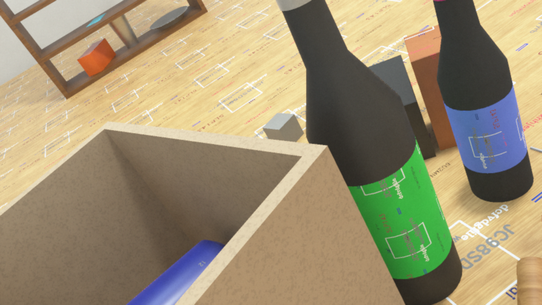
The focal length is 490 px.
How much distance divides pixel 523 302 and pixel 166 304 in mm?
278

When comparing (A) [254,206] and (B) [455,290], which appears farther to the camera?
(B) [455,290]

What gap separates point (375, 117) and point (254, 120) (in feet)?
1.77

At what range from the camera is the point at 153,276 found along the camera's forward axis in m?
0.55

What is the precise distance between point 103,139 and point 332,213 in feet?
0.95

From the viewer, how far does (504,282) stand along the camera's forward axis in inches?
16.27

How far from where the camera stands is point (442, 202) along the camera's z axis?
51.5 cm

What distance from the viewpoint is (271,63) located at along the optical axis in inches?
40.79

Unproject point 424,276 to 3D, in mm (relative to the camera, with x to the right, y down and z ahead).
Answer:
(130, 105, 409)

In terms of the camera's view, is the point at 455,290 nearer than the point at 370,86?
No

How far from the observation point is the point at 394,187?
1.173 ft

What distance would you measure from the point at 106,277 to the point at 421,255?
32.0 centimetres

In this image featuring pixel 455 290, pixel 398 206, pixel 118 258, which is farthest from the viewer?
pixel 118 258

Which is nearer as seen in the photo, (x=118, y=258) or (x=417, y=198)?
(x=417, y=198)

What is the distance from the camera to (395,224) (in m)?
0.38

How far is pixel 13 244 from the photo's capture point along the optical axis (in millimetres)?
445

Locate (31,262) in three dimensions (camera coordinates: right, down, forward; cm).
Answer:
(-22.6, 10.4, 45.7)

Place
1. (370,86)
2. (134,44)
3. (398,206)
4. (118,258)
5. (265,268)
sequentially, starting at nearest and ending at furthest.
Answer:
(265,268), (370,86), (398,206), (118,258), (134,44)

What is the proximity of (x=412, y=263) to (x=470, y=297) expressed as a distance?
2.62 inches

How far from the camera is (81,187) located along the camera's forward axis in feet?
1.58

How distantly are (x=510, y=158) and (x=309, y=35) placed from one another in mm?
252

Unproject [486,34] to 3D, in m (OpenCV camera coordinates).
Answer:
(0.180, -0.098, 0.406)

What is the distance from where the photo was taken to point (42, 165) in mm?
1185
